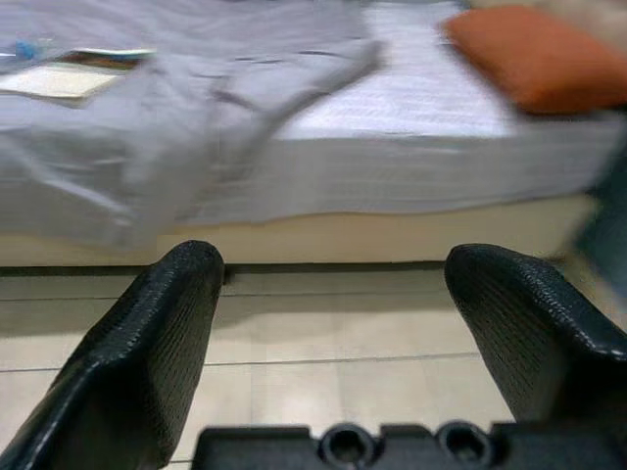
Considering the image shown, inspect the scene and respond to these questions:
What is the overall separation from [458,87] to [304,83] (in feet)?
1.16

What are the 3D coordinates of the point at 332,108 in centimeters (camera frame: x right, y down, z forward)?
(3.7, -24.0, 77.9)

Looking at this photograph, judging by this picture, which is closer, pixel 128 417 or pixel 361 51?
pixel 128 417

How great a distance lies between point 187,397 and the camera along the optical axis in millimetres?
76

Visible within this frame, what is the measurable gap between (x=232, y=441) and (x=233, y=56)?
1.01 meters

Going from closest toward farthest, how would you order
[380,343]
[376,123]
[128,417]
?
1. [128,417]
2. [376,123]
3. [380,343]

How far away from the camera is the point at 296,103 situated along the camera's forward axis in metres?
0.74

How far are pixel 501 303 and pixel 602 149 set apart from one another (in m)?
0.96

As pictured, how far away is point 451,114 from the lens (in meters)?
0.79

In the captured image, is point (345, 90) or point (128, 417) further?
point (345, 90)

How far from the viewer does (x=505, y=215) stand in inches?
34.80

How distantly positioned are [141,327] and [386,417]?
0.82 meters

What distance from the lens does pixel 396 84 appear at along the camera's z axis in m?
0.87

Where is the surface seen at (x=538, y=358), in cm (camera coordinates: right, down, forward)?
(3.8, 2.1, 6.7)

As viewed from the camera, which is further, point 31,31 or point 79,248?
point 31,31

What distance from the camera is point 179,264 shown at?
8.1 centimetres

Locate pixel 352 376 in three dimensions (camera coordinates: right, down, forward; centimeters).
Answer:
(8.1, 30.7, 84.0)

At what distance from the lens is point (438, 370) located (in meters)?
0.86

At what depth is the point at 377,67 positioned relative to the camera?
37.09 inches

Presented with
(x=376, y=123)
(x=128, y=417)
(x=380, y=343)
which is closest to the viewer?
(x=128, y=417)

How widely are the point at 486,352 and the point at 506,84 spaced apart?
835 millimetres

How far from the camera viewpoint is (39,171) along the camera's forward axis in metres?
0.70

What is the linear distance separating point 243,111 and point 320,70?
0.21 m
